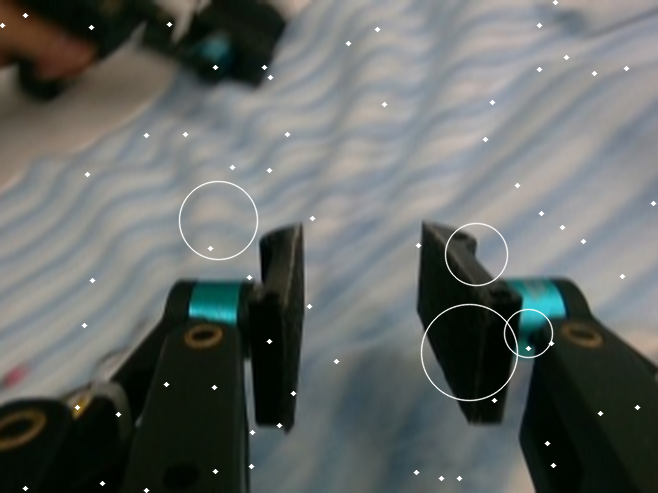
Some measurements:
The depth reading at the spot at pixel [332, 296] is 5.9 inches.
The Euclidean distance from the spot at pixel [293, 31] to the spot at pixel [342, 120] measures 3.1 inches.
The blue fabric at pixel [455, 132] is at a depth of 7.0 inches.
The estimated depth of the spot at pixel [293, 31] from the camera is 9.3 inches.
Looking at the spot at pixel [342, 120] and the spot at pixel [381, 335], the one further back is the spot at pixel [342, 120].
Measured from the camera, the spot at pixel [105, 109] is 9.1 inches away.
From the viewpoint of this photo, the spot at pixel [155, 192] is 7.5 inches away.
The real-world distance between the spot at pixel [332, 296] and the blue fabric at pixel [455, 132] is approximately 3.3 inches.
